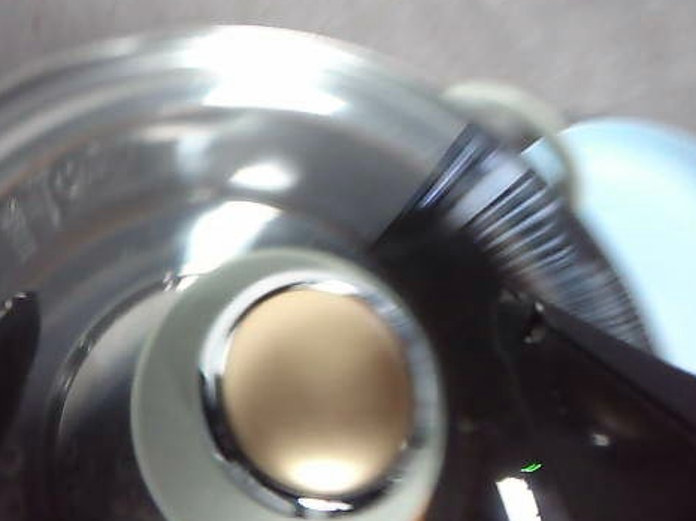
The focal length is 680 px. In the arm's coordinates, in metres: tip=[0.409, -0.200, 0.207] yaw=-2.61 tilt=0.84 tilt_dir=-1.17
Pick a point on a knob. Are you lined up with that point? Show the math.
Knob: at (296, 387)
Going straight down, the gripper lands at: (264, 319)
Offset right in the picture ~ 0.006 m
Offset up in the picture ~ -0.013 m
Picture right, in the arm's axes = (cos(yaw), sin(yaw)) = (cos(-2.61), sin(-2.61)) = (-0.862, -0.507)
Picture up, in the arm's axes = (-sin(yaw), cos(yaw)) = (0.507, -0.862)
Move = offset right * picture right + offset up * picture up = 0.006 * (-0.862, -0.507) + (-0.013) * (0.507, -0.862) = (-0.012, 0.008) m
Goal = tip + move = (0.409, -0.200) + (-0.012, 0.008) = (0.397, -0.192) m
Length of the move = sqrt((-0.012)**2 + 0.008**2) = 0.014 m
Lined up (within 0.02 m)? 0.014 < 0.02, so yes
